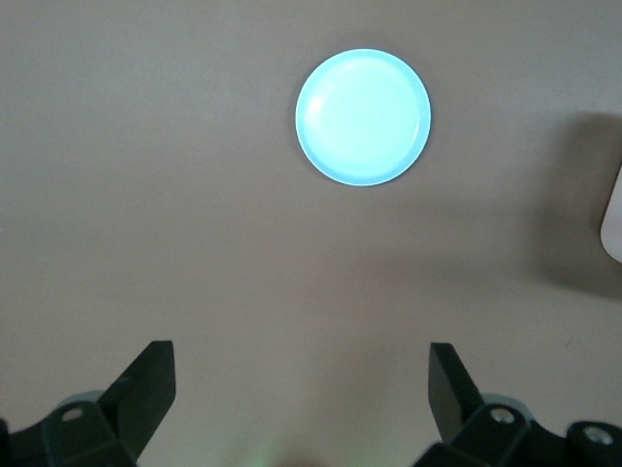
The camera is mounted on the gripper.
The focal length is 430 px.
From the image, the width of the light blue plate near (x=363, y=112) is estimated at 7.3in.
